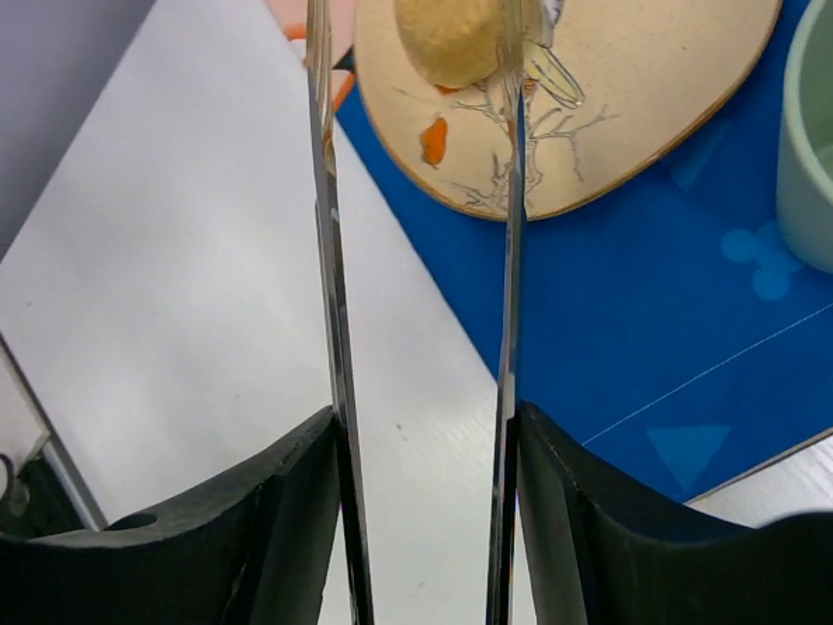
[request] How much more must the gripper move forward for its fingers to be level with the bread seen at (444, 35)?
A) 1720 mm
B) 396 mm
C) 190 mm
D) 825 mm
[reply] C)
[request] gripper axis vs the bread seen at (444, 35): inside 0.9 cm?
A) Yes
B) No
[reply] B)
